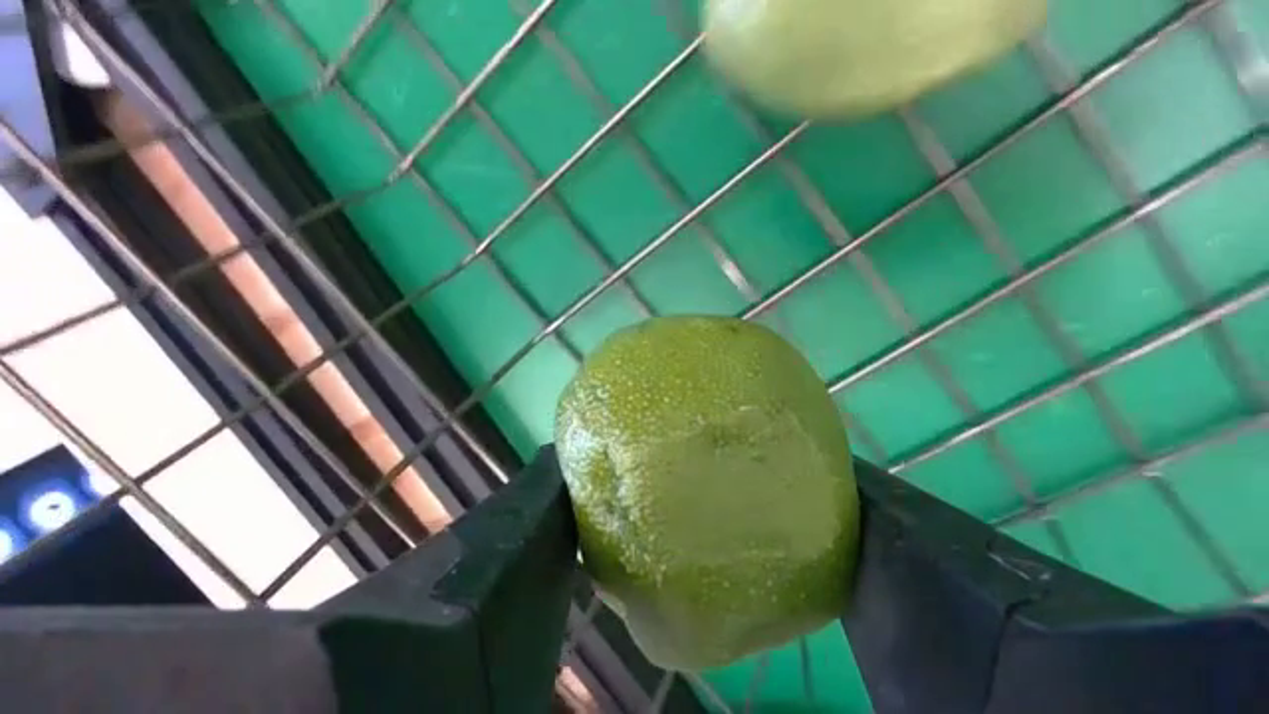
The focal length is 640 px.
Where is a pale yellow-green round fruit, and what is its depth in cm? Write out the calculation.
Pixel: (829, 58)
Edge pixels: (712, 59), (990, 59)
Apparent size = 990 - 712 = 278 px
Physical size ≈ 4.4 cm
Distance from the camera = focal length * physical size / apparent size = 640 * 4.4 / 278 = 10.1 cm
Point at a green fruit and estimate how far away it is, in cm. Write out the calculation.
Pixel: (702, 447)
Edge pixels: (670, 317), (752, 650)
Apparent size = sqrt((752 - 670)^2 + (650 - 317)^2) = 343 px
Physical size ≈ 4.6 cm
Distance from the camera = focal length * physical size / apparent size = 640 * 4.6 / 343 = 8.6 cm
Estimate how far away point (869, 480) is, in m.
0.09
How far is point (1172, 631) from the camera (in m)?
0.04
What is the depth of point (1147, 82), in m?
0.13
